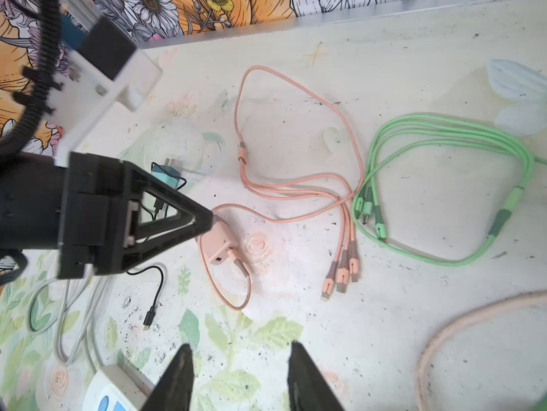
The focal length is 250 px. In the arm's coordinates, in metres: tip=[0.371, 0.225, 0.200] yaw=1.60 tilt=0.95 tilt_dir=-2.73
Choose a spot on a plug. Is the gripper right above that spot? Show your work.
Plug: at (218, 246)
Where the gripper would land: (326, 335)
Error right in the picture ≈ -0.116 m
Error up in the picture ≈ 0.093 m
Picture right, in the arm's axes = (cos(yaw), sin(yaw)) = (cos(1.60), sin(1.60)) = (-0.029, 1.000)
Picture up, in the arm's axes = (-sin(yaw), cos(yaw)) = (-1.000, -0.029)
Move = error right * picture right + error up * picture up = -0.116 * (-0.029, 1.000) + 0.093 * (-1.000, -0.029) = (-0.090, -0.119) m
Goal = tip + move = (0.371, 0.225) + (-0.090, -0.119) = (0.281, 0.106) m
Distance to move = sqrt((-0.090)^2 + (-0.119)^2) = 0.149 m
Lined up (within 0.02 m)? 0.149 >= 0.02, so no
